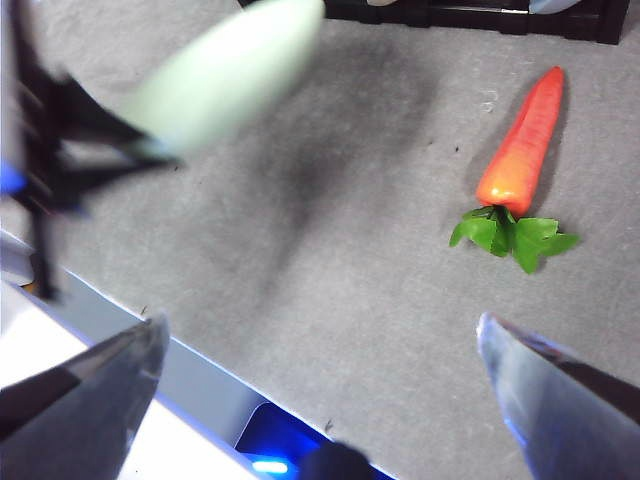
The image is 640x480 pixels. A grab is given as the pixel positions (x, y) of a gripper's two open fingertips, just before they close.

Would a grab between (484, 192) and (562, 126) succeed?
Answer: No

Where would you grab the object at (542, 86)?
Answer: [[487, 151], [559, 171]]

